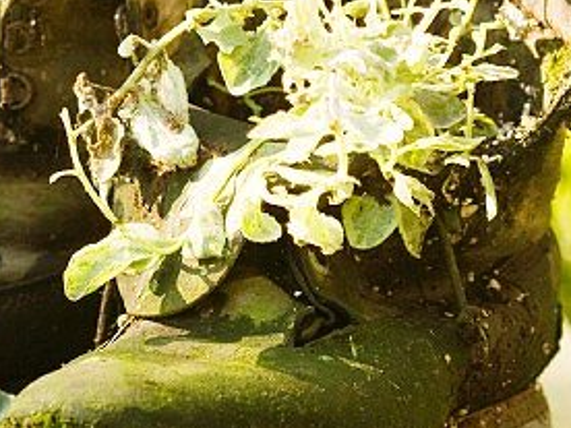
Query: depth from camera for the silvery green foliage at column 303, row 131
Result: 128.9 centimetres.
